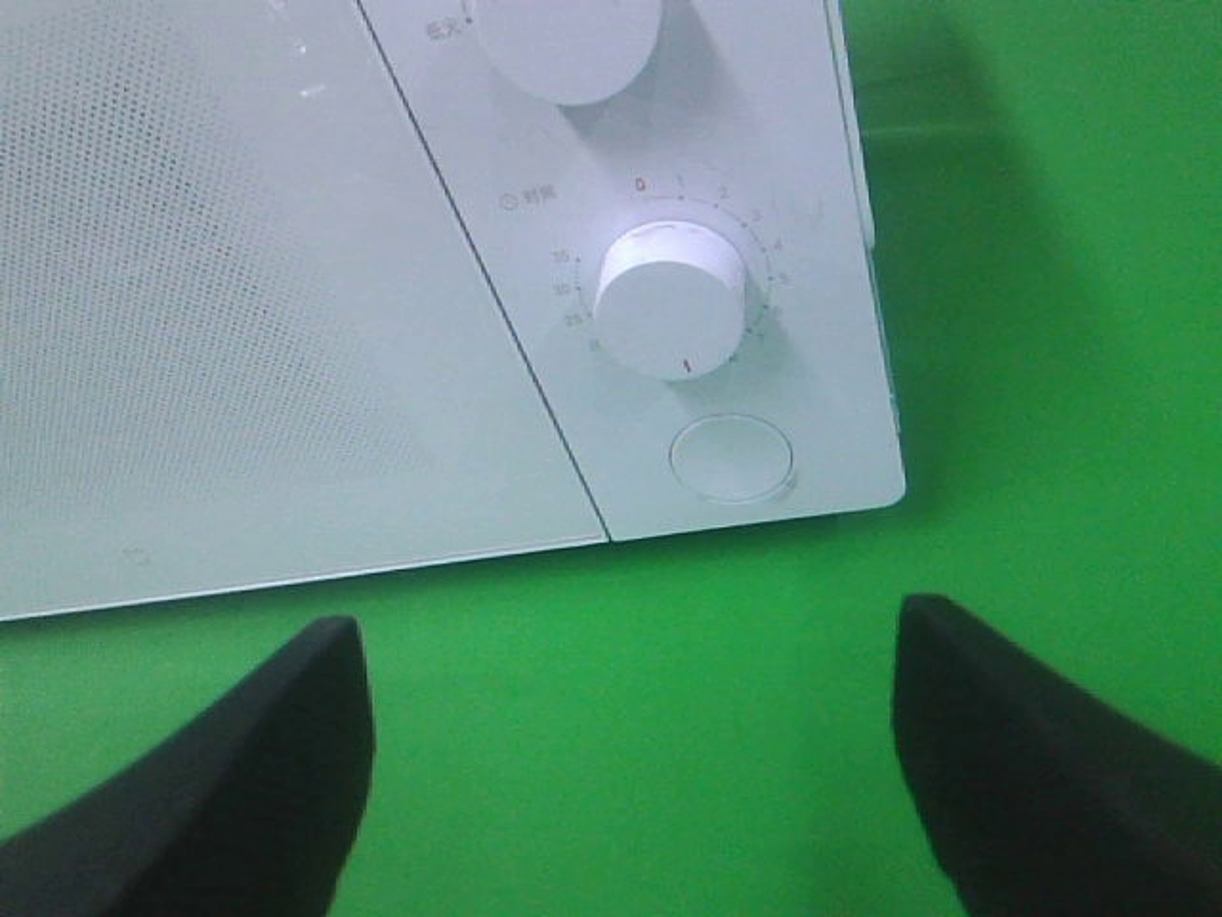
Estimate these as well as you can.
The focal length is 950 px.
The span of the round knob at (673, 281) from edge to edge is 0.035 metres.
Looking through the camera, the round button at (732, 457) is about 0.277 metres away.
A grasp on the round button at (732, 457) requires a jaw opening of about 0.035 metres.
